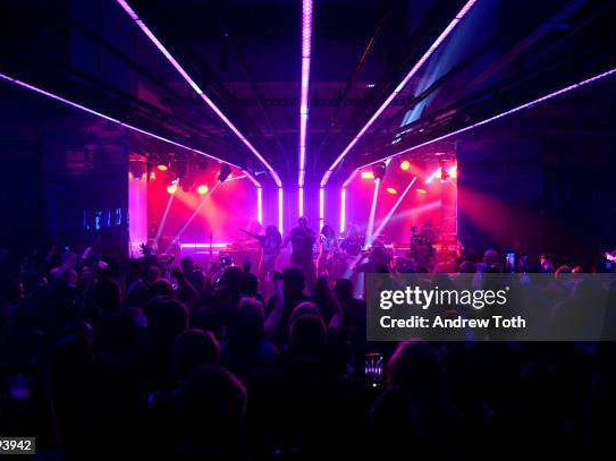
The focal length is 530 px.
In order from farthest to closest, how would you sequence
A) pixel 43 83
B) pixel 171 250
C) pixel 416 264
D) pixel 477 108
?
pixel 171 250 → pixel 416 264 → pixel 477 108 → pixel 43 83

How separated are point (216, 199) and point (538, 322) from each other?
58.1 ft

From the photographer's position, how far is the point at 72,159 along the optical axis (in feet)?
35.1

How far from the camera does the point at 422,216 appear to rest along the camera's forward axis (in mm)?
21348

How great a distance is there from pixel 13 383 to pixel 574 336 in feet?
13.1

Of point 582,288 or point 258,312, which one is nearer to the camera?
point 258,312

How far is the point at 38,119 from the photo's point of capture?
1090cm

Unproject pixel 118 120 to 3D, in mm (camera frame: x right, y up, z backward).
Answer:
(-2104, 1222, -5859)

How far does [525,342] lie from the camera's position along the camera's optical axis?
403 cm

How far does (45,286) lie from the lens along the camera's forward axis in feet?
13.8

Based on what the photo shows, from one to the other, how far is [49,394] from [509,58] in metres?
7.48

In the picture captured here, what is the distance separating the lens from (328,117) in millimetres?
14614

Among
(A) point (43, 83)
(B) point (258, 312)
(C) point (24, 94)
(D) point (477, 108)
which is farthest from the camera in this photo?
(C) point (24, 94)

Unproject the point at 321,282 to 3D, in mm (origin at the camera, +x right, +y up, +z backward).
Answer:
(114, -439, -4450)

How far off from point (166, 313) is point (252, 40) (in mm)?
8989

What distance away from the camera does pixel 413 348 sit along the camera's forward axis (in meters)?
2.54

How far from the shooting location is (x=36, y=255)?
8.91 metres

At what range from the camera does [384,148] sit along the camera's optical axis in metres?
10.3

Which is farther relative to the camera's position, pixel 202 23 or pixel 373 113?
pixel 202 23

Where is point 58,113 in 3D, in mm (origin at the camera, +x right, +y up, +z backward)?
(-5014, 2346, -10588)

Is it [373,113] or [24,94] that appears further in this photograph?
[24,94]

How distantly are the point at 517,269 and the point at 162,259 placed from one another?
5606 millimetres

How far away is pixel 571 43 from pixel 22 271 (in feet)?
27.5
